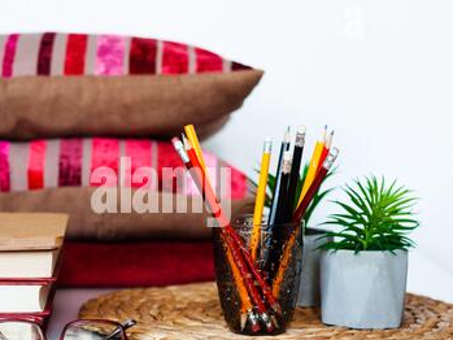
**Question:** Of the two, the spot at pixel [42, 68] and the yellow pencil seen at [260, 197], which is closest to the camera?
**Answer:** yellow pencil seen at [260, 197]

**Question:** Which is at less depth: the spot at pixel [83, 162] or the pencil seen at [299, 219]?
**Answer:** pencil seen at [299, 219]

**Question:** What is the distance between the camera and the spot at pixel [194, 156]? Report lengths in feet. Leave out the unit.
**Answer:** 4.6

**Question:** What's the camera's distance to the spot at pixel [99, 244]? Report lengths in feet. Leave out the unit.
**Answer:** 5.7

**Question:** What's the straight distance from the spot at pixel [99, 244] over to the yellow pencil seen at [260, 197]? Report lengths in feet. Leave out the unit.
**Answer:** 1.3

